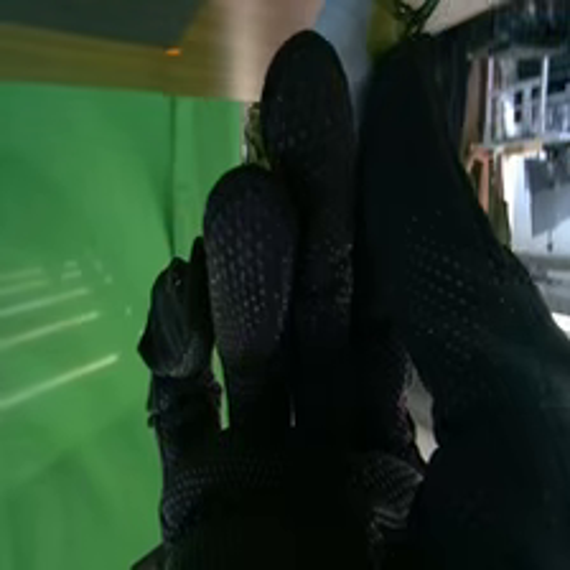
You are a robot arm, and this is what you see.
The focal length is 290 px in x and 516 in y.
Looking through the camera, point (146, 227) is about 1.186 m away.
The distance from the camera to point (85, 278) comes out to 1.059 m.
Measured from the camera, point (67, 298) is 1.025 m away.
The camera is separated from point (120, 281) by 1.137 m.
Point (72, 209) lies at roughly 1.023 m from the camera.
Point (67, 298) and point (146, 227) sit about 0.308 m from each other.
